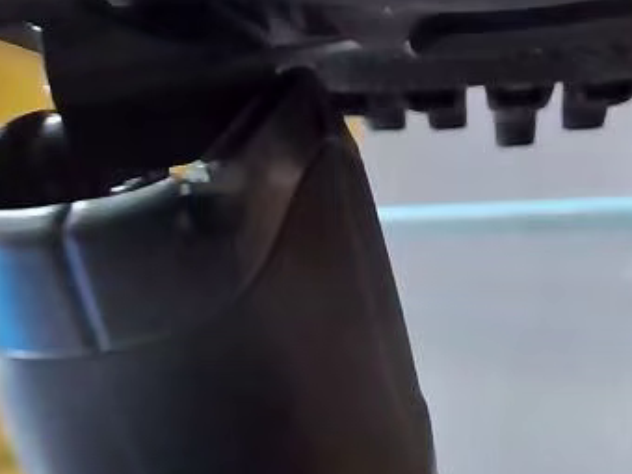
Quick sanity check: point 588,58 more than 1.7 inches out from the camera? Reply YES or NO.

YES

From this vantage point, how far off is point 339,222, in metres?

It's about 0.072 metres away.

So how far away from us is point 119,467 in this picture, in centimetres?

That's 7.0 centimetres.

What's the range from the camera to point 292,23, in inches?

I'd say 2.6 inches.

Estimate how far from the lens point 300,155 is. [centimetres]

Somewhere near 6.7 centimetres.

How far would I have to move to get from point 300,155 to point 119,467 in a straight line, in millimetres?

The distance is about 40 millimetres.

